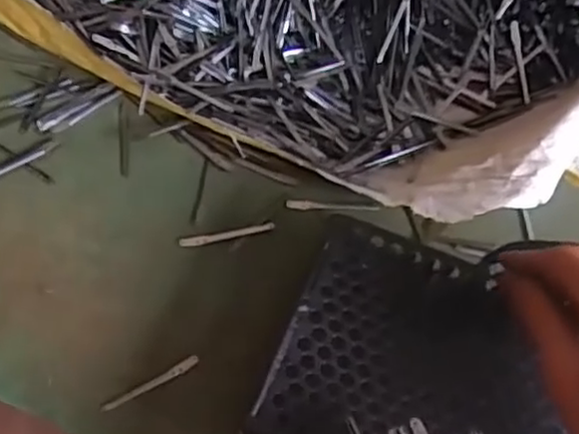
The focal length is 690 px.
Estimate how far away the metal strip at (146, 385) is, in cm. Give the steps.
Edge pixels: (103, 411), (199, 358)
Actual span ~ 7.0 cm
Apparent span = sqrt((199 - 103)**2 + (411 - 358)**2) = 110 px
Distance from the camera = focal length * actual span / apparent span = 690 * 7.0 / 110 = 43.9 cm
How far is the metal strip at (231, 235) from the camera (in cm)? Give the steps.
Edge pixels: (178, 244), (274, 227)
Actual span ~ 6.9 cm
Apparent span = sqrt((274 - 178)**2 + (244 - 227)**2) = 97 px
Distance from the camera = focal length * actual span / apparent span = 690 * 6.9 / 97 = 49.1 cm
